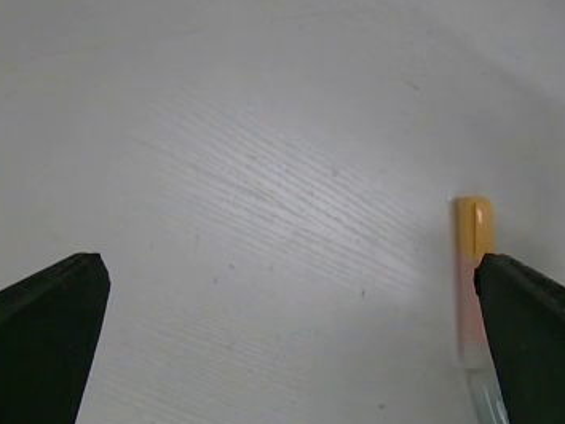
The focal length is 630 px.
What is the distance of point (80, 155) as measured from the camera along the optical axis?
0.337 metres

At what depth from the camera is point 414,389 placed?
40.7 cm

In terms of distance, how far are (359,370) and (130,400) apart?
0.140 metres

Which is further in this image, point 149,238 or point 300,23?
point 300,23

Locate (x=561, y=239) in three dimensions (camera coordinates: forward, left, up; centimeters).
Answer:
(46.6, -21.3, -2.1)

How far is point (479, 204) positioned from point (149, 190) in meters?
0.222

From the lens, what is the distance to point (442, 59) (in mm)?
435

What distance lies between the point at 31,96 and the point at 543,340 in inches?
11.61

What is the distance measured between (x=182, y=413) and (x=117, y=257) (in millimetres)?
93

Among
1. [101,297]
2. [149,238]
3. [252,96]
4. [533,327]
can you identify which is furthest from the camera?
[252,96]

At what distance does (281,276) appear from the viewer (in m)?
0.376

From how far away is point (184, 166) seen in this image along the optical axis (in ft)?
1.176

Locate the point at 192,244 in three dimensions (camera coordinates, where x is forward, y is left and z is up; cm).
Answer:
(35.7, 5.1, -1.8)

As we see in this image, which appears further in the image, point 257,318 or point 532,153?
point 532,153

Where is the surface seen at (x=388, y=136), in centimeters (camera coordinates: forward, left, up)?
(41.3, -7.1, 5.1)

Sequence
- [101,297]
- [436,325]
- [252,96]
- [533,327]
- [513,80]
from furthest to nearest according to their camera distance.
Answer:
1. [513,80]
2. [436,325]
3. [252,96]
4. [101,297]
5. [533,327]

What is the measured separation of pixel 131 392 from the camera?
339 mm

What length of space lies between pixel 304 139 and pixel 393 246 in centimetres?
9.2

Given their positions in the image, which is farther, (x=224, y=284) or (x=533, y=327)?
(x=224, y=284)

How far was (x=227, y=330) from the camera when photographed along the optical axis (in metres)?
0.361

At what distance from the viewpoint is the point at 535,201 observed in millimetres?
459

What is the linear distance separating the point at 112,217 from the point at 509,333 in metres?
0.255

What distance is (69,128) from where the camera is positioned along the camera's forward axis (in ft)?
1.102
